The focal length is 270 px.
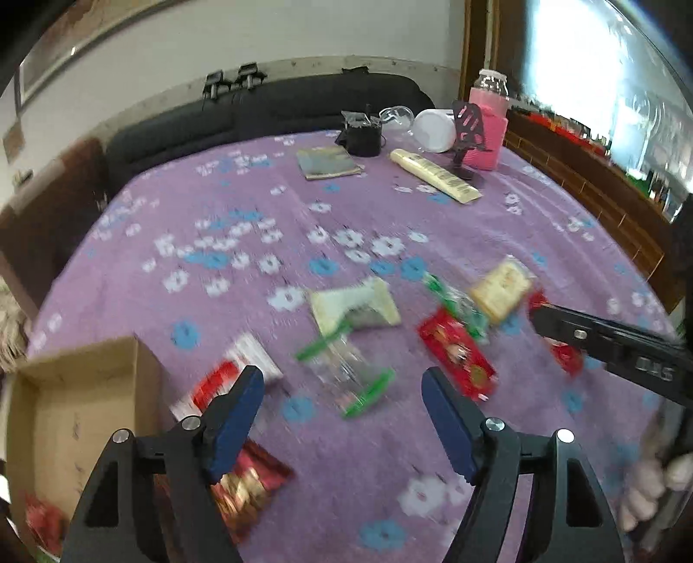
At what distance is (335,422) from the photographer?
0.463 feet

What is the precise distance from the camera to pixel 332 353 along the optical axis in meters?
0.170

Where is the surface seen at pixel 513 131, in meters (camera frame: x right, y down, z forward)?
(0.766, -0.753, 0.835)

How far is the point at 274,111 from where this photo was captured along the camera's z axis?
1.005 m

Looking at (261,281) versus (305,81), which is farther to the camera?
(305,81)

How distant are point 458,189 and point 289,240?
0.729 ft

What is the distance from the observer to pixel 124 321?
0.181 meters

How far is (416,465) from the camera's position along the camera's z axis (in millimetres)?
123

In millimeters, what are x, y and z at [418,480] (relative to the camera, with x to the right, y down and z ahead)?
(42, 99, 117)

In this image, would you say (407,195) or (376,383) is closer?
(376,383)

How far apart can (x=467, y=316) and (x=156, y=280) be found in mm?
274

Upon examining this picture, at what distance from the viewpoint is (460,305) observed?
0.175m

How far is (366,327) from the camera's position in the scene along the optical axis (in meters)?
0.183

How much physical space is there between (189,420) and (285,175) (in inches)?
13.75

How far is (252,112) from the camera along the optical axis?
0.981m

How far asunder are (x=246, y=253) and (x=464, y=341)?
195 mm

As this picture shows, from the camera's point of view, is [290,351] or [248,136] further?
[248,136]

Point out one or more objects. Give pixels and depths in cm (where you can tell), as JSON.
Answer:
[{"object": "pale green packet", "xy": [355, 305], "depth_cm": 18.4}, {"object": "clear green-ended candy", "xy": [346, 372]}, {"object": "yellow biscuit pack", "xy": [500, 288], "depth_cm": 19.4}, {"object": "red-and-white packet", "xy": [234, 376]}, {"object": "red packet", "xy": [459, 355], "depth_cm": 15.1}, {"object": "cardboard box", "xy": [73, 415]}]
